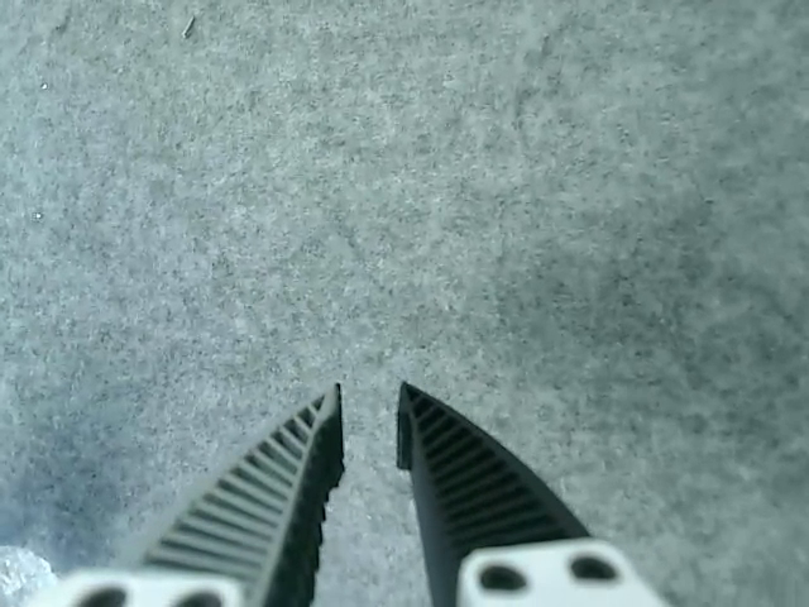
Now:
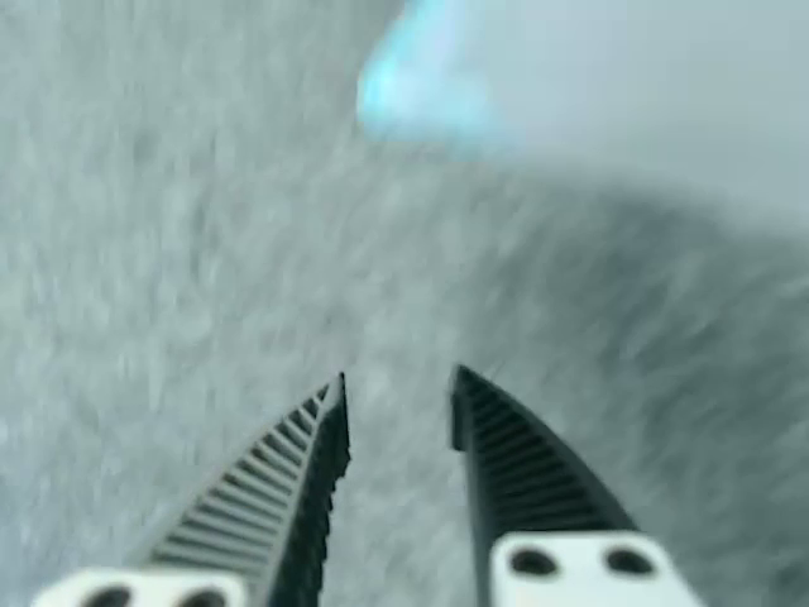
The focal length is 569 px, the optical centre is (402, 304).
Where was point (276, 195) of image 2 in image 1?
[656, 50]
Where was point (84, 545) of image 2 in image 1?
[317, 370]
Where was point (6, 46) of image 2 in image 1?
out of view
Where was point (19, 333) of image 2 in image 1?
[289, 125]
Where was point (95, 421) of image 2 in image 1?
[359, 247]
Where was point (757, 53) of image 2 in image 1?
out of view
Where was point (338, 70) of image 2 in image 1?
out of view
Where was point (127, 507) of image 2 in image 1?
[375, 347]
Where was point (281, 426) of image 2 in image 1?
on the gripper
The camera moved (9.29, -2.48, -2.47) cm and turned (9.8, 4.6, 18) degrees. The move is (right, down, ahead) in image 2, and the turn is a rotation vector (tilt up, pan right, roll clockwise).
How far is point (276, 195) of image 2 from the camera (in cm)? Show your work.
Same point in image 1: (656, 50)
Lens distortion: small
With the camera's turn undone = (656, 50) rotated by (-9.8, -4.6, -18) degrees = (522, 111)
Disparity in x = 522 - 276 = 246 px
Pixels from centre = 522 - 402 = 120 px
Depth = (focal length · move right - pixels from centre · move ahead) / disparity = (569 · 9.29 - 120 · (-2.47)) / 246 = (5286.01 - (-296.4)) / 246 = 5582.41 / 246 = 22.7 cm
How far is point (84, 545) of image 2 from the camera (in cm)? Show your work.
Same point in image 1: (317, 370)
Lens distortion: small
With the camera's turn undone = (317, 370) rotated by (-9.8, -4.6, -18) degrees = (308, 504)
Disparity in x = 308 - 84 = 224 px
Pixels from centre = 308 - 402 = -94 px
Depth = (focal length · move right - pixels from centre · move ahead) / disparity = (569 · 9.29 - (-94) · (-2.47)) / 224 = (5286.01 - 232.18) / 224 = 5053.83 / 224 = 22.6 cm
